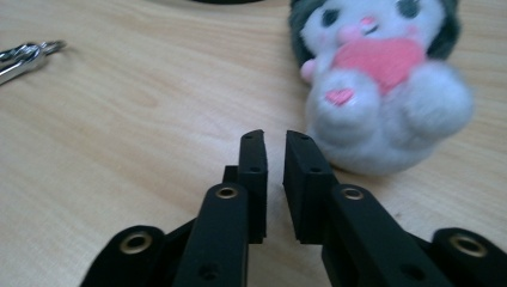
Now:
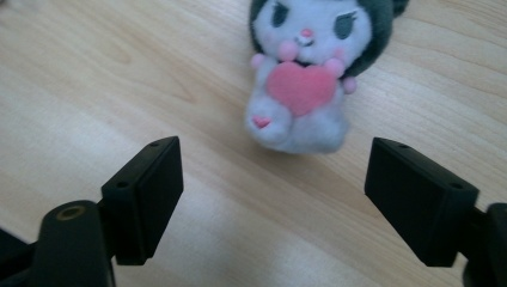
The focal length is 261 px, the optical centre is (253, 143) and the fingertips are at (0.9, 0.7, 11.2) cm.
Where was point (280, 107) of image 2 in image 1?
[362, 76]
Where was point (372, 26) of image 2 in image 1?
[441, 3]
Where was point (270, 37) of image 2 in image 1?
[324, 36]
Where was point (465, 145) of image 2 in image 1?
out of view
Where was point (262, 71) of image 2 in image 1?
[321, 65]
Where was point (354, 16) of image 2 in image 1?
out of view
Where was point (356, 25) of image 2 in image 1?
[423, 3]
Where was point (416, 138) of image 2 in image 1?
out of view
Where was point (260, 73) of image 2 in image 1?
[319, 67]
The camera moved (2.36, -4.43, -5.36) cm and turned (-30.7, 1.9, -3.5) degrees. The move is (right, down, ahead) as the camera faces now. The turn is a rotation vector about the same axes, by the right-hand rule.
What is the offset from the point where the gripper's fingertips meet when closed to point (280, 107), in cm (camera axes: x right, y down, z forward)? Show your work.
In image 1: (362, 76)
Lens distortion: small
With the camera's turn undone = (362, 76) rotated by (30.7, -1.9, 3.5) degrees = (399, -105)
Parallax in y = -105 - 107 = -212 px
Pixels from centre = -105 - 143 = -248 px
Depth = (focal length · move down - pixels from centre · move ahead) / parallax = (261 · (-4.43) - (-248) · (-5.36)) / (-212) = (-1156.23 - 1329.28) / (-212) = -2485.51 / (-212) = 11.7 cm
Right of the camera = (x - centre x) · depth / focal length = (280 - 253) · 11.7 / 261 = 1.2 cm
Down from the camera = (y - centre y) · depth / focal length = (107 - 143) · 11.7 / 261 = -1.6 cm
From the fingertips = (right, down, depth) - fingertips = (1.2, -1.6, 11.7) - (0.9, 0.7, 11.2) = (0.3, -2.3, 0.5) cm
Is that point where the fingertips would close? no
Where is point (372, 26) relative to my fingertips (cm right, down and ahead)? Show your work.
In image 1: (441, 3)
Lens distortion: small
With the camera's turn undone = (441, 3) rotated by (30.7, -1.9, 3.5) degrees = (564, -251)
Parallax in y = -251 - 26 = -277 px
Pixels from centre = -251 - 143 = -394 px
Depth = (focal length · move down - pixels from centre · move ahead) / parallax = (261 · (-4.43) - (-394) · (-5.36)) / (-277) = (-1156.23 - 2111.84) / (-277) = -3268.07 / (-277) = 11.8 cm
Right of the camera = (x - centre x) · depth / focal length = (372 - 253) · 11.8 / 261 = 5.4 cm
Down from the camera = (y - centre y) · depth / focal length = (26 - 143) · 11.8 / 261 = -5.3 cm
From the fingertips = (right, down, depth) - fingertips = (5.4, -5.3, 11.8) - (0.9, 0.7, 11.2) = (4.5, -6.0, 0.6) cm
Is that point where the fingertips would close? no
